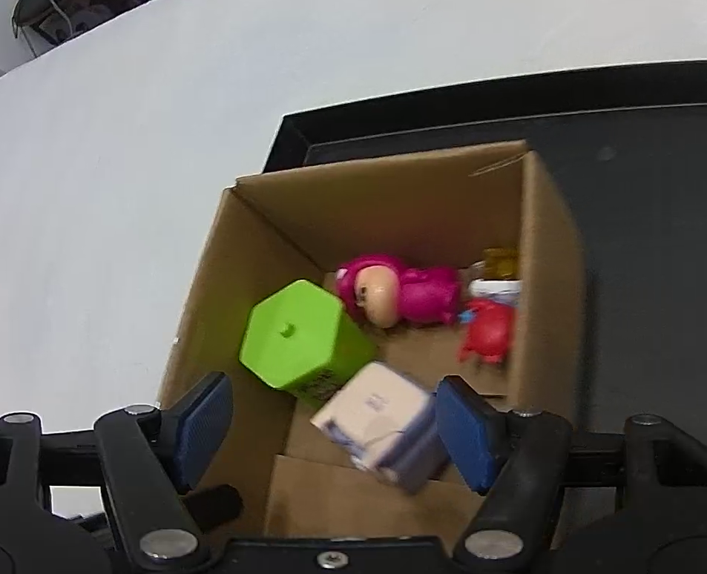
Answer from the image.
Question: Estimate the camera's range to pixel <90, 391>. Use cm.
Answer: 40.9cm

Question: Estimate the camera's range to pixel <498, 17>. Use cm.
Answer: 35.5cm

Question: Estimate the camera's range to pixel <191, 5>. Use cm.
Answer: 58.4cm

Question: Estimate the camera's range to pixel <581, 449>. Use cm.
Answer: 8.8cm

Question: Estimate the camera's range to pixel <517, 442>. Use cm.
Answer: 8.8cm

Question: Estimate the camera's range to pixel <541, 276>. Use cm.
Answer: 18.8cm

